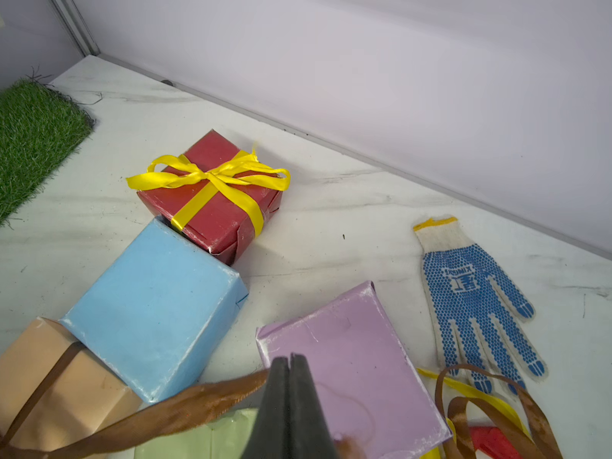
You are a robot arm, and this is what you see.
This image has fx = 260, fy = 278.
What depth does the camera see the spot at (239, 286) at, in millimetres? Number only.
287

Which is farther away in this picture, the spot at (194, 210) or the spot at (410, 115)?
spot at (410, 115)

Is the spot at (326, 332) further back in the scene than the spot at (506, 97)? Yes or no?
no

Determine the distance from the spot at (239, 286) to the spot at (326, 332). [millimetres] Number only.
106

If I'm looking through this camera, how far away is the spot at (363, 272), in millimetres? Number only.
377

